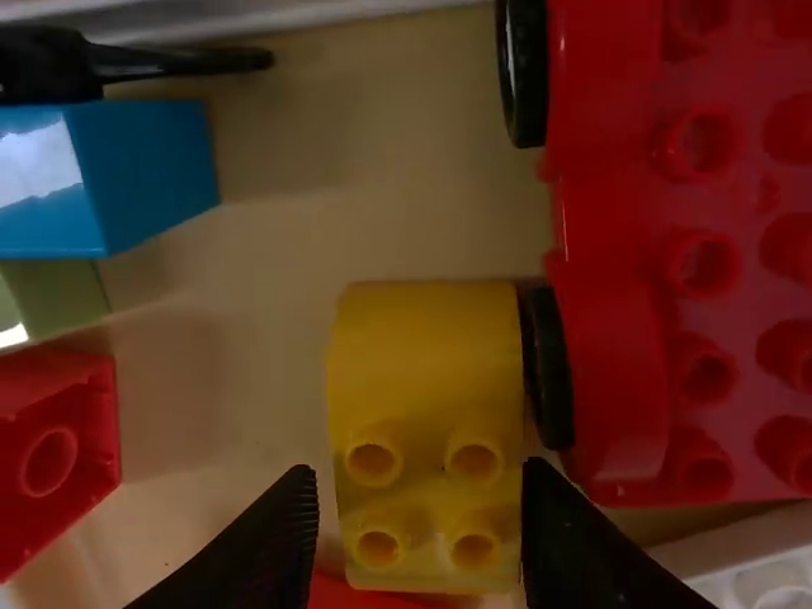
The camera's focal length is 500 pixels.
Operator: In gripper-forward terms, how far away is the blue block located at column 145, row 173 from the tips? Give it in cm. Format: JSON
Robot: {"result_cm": 0.6}
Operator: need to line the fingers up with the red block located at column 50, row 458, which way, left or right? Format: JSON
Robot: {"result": "left"}
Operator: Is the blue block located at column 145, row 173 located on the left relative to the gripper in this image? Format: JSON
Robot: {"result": true}
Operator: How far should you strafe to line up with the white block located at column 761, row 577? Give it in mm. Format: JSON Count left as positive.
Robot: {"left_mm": -63}
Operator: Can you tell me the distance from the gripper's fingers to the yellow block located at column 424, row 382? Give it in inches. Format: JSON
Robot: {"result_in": 1.1}
